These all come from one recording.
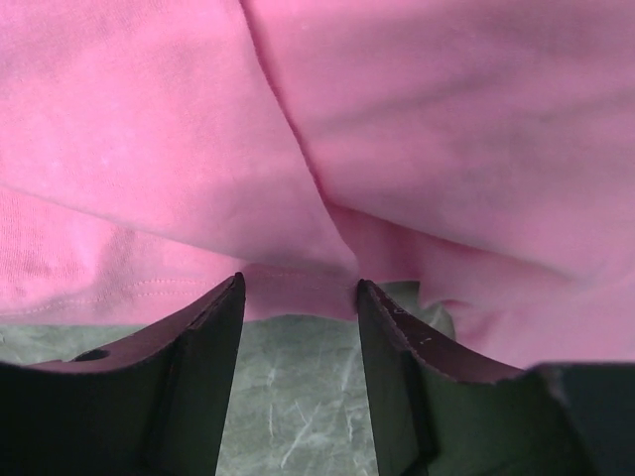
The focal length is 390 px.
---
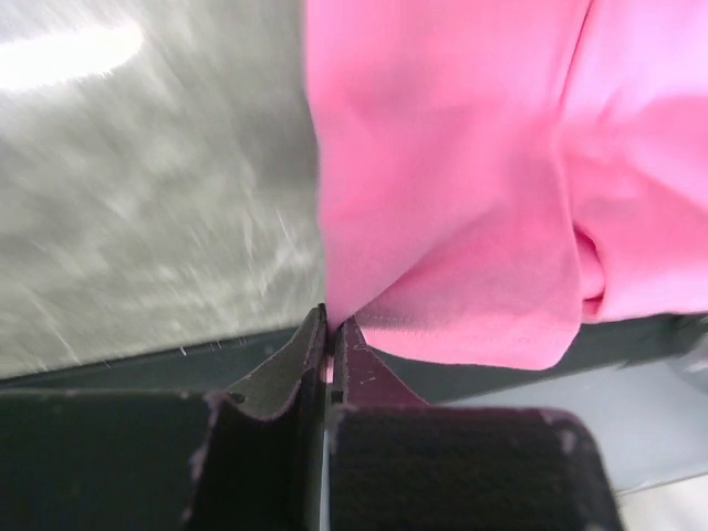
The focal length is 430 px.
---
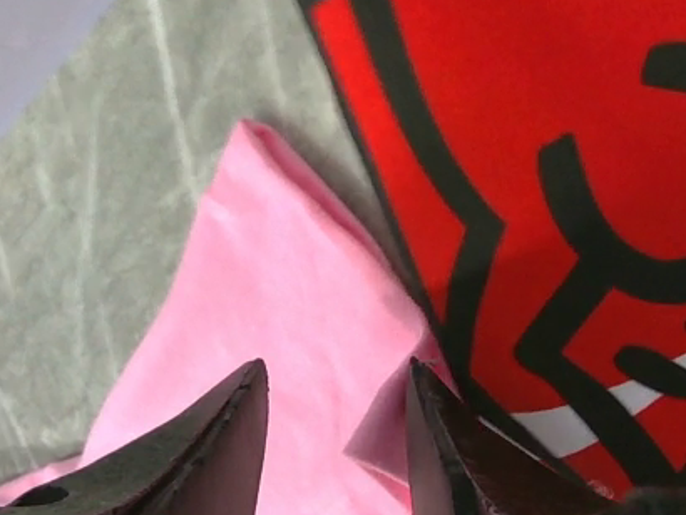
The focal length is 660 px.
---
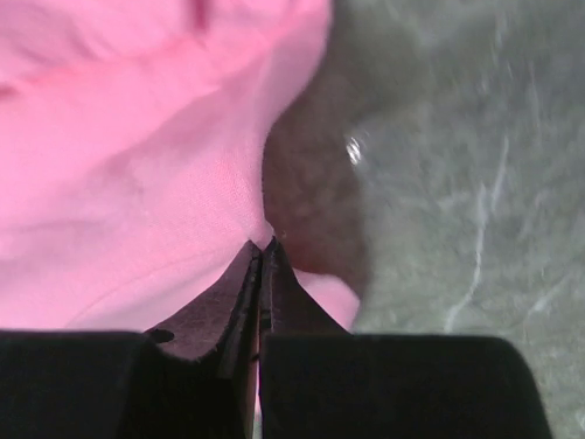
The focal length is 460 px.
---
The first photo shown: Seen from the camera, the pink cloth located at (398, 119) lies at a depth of 0.11 meters.
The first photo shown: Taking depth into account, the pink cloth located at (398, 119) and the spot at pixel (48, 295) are 0.14 meters apart.
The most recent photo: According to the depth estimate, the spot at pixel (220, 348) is 0.07 meters from the camera.
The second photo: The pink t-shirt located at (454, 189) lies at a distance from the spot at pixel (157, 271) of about 0.14 meters.
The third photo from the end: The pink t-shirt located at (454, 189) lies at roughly 0.17 meters from the camera.
